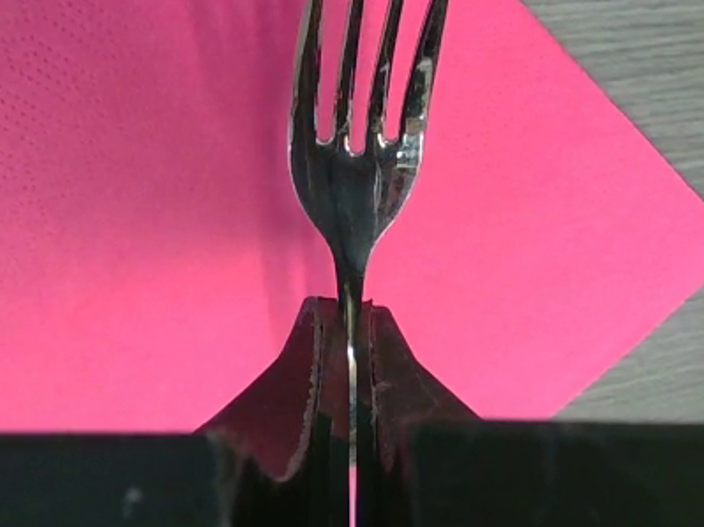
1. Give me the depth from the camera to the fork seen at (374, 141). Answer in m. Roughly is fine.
About 0.13 m.
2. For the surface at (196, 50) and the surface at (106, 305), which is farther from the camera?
The surface at (106, 305), by depth.
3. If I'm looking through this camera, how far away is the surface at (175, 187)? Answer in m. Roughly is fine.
That's 0.15 m.
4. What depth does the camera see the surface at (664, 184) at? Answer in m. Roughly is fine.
Close to 0.18 m.
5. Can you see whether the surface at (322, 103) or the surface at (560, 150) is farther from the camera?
Probably the surface at (560, 150).
